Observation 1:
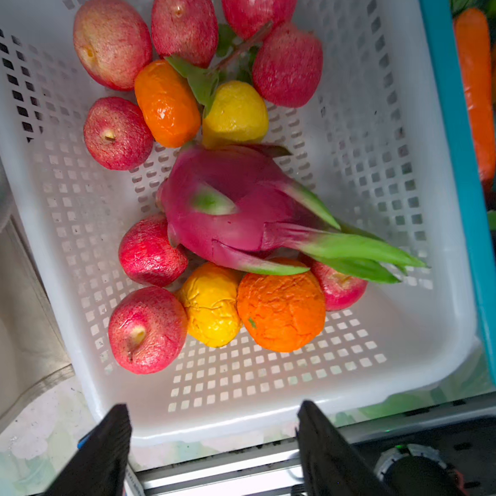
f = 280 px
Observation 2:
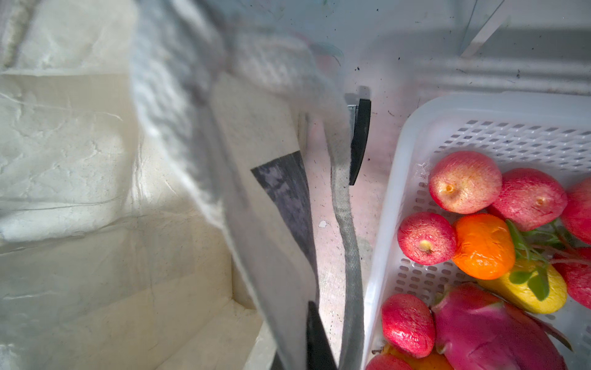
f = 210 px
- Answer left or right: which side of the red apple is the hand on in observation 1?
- Right.
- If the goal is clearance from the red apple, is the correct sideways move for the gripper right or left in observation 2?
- Left.
